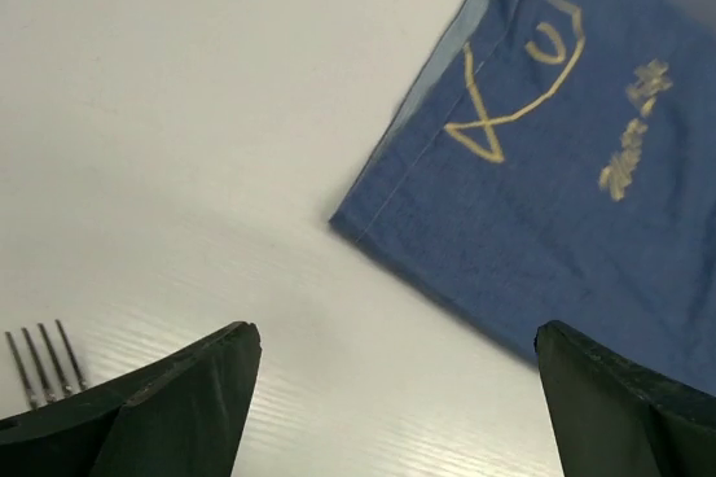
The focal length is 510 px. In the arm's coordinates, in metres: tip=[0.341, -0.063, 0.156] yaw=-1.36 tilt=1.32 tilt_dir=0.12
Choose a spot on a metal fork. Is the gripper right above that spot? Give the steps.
Metal fork: pixel (61, 379)
Spot straight below the gripper: (312, 409)
Offset right in the image ≈ -0.120 m
Offset up in the image ≈ 0.007 m
Image right, in the arm's axes = (cos(yaw), sin(yaw)) = (cos(-1.36), sin(-1.36)) = (0.209, -0.978)
Image up, in the arm's axes = (-sin(yaw), cos(yaw)) = (0.978, 0.209)
Move = offset right * image right + offset up * image up = -0.120 * (0.209, -0.978) + 0.007 * (0.978, 0.209) = (-0.018, 0.119) m
Goal = tip + move = (0.341, -0.063) + (-0.018, 0.119) = (0.323, 0.056) m
Distance to move = sqrt((-0.018)^2 + 0.119^2) = 0.120 m
Lined up (within 0.02 m)? 0.120 >= 0.02, so no
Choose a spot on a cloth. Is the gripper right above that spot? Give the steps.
Cloth: pixel (588, 166)
Spot straight below the gripper: (312, 409)
Offset right in the image ≈ 0.200 m
Offset up in the image ≈ 0.198 m
Image right, in the arm's axes = (cos(yaw), sin(yaw)) = (cos(-1.36), sin(-1.36)) = (0.209, -0.978)
Image up, in the arm's axes = (-sin(yaw), cos(yaw)) = (0.978, 0.209)
Move = offset right * image right + offset up * image up = 0.200 * (0.209, -0.978) + 0.198 * (0.978, 0.209) = (0.235, -0.154) m
Goal = tip + move = (0.341, -0.063) + (0.235, -0.154) = (0.576, -0.217) m
Distance to move = sqrt(0.235^2 + (-0.154)^2) = 0.281 m
Lined up (within 0.02 m)? 0.281 >= 0.02, so no
